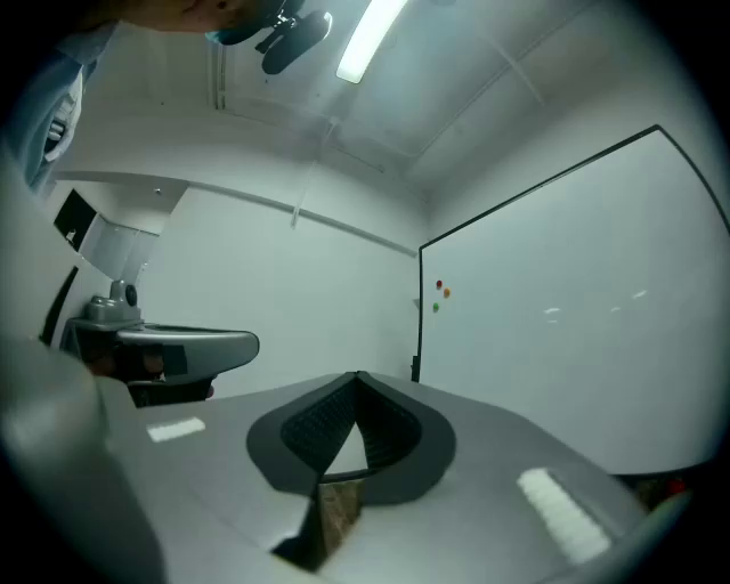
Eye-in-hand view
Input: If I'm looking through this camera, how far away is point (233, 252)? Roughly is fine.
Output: 103 centimeters
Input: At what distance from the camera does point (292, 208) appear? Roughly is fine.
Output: 127 centimeters
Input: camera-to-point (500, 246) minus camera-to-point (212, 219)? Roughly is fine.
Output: -48 centimeters
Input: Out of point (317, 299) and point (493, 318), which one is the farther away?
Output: Point (317, 299)
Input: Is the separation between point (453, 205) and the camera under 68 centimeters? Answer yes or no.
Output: No
